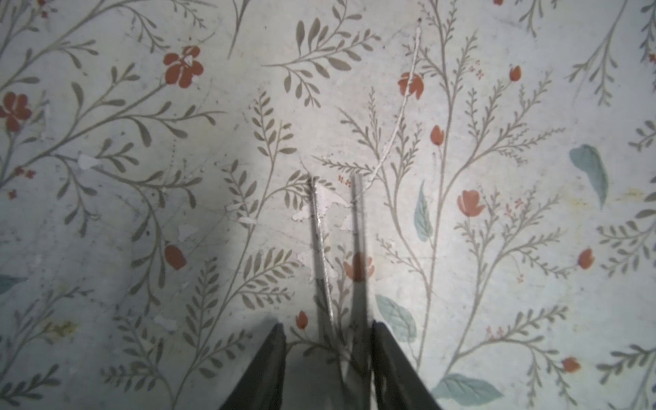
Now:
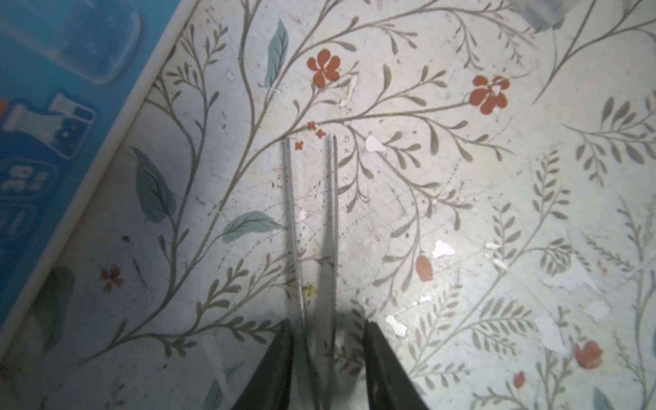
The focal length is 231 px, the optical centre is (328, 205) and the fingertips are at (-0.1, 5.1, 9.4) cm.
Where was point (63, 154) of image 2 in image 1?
out of view
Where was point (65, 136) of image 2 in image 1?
out of view
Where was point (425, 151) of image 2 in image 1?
[139, 146]
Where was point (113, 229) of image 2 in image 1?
out of view
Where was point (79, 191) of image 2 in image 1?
out of view
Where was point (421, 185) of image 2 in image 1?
[145, 180]
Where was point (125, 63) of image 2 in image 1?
out of view
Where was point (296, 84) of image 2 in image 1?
out of view
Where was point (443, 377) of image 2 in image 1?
[228, 350]
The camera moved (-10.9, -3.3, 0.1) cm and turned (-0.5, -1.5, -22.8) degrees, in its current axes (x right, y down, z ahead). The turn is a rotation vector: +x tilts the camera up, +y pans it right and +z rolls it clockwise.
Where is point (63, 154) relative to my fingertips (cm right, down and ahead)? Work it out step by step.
Same point in image 1: out of view, so can't triangulate
Depth by eye ≈ 7.6 cm
Right of the camera = (x - centre x) × depth / focal length = (63 - 328) × 7.6 / 231 = -8.7 cm
Down from the camera = (y - centre y) × depth / focal length = (154 - 205) × 7.6 / 231 = -1.7 cm
Offset = (right, down, depth) - fingertips = (-8.7, -1.7, 7.6) - (-0.1, 5.1, 9.4) = (-8.6, -6.8, -1.8) cm
Would the fingertips close on that exact spot? no
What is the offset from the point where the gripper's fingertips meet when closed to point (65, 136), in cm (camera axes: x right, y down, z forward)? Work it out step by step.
Same point in image 1: out of view, so can't triangulate
Depth by eye ≈ 7.5 cm
Right of the camera = (x - centre x) × depth / focal length = (65 - 328) × 7.5 / 231 = -8.5 cm
Down from the camera = (y - centre y) × depth / focal length = (136 - 205) × 7.5 / 231 = -2.2 cm
Offset = (right, down, depth) - fingertips = (-8.5, -2.2, 7.5) - (-0.1, 5.1, 9.4) = (-8.4, -7.3, -1.9) cm
Would the fingertips close on that exact spot? no
